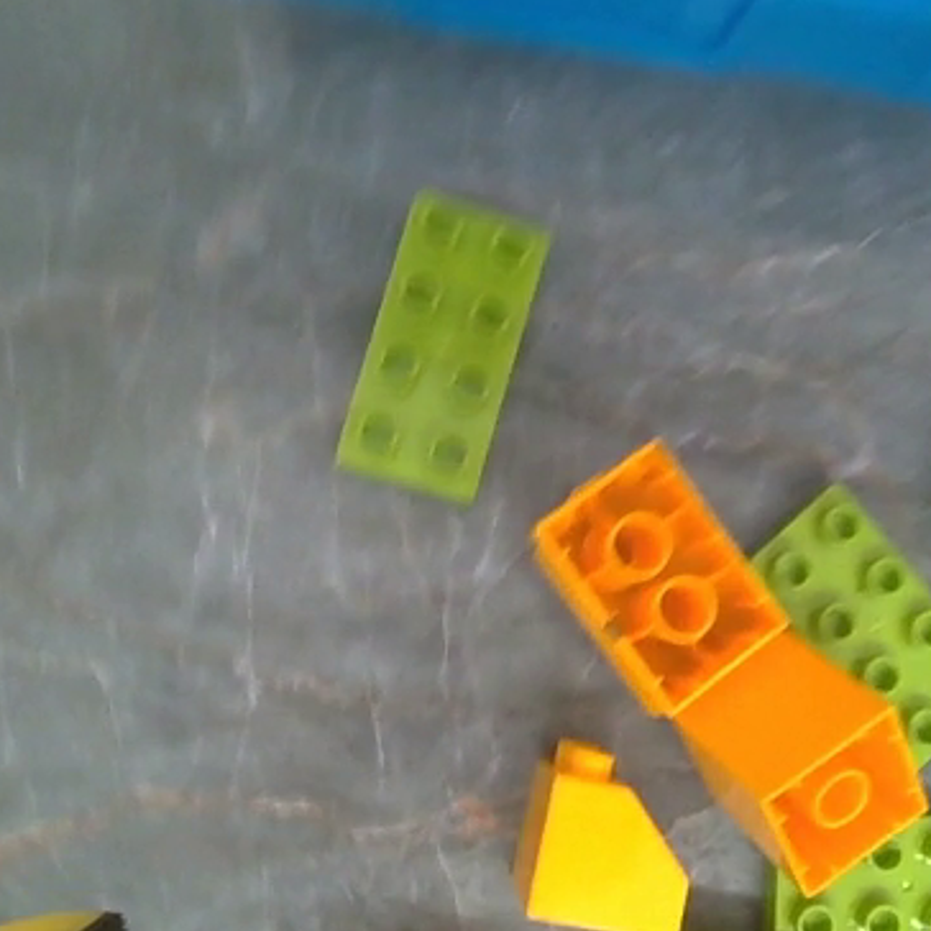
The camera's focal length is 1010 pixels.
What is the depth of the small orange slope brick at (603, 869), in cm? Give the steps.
Real span ≈ 2.9 cm
Endpoints: (592, 929), (621, 784)
Span in pixels = √((621 − 592)² + (929 − 784)²) = 148 px
Depth = focal length × real span / span in pixels = 1010 × 2.9 / 148 = 19.8 cm
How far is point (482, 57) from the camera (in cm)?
23.7
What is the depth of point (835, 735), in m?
0.194
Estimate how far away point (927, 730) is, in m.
0.234
